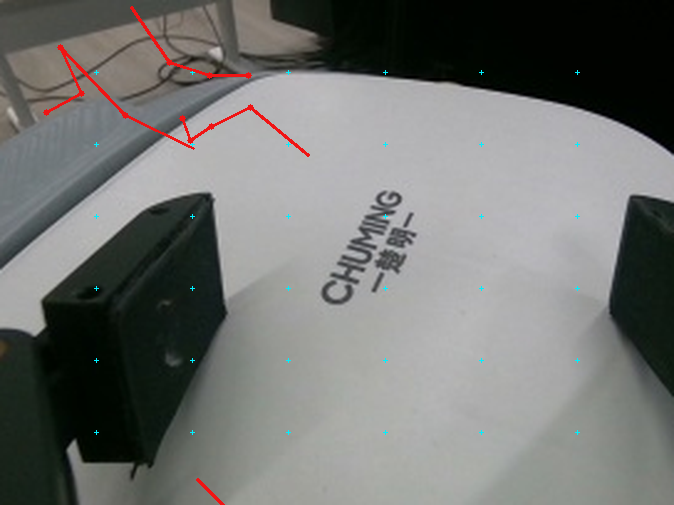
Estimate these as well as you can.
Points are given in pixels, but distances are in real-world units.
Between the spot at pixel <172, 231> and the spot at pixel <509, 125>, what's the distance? roughly 12.2 cm
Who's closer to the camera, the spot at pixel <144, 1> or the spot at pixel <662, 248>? the spot at pixel <662, 248>
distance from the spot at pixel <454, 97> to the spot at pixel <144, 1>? roughly 182.3 cm
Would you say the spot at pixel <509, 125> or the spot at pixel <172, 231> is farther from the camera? the spot at pixel <509, 125>
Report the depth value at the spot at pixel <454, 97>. roughly 17.9 cm
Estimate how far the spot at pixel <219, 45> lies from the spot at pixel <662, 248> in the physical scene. roughly 226.1 cm
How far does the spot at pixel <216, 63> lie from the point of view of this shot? roughly 204.5 cm
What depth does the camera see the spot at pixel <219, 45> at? roughly 212.9 cm
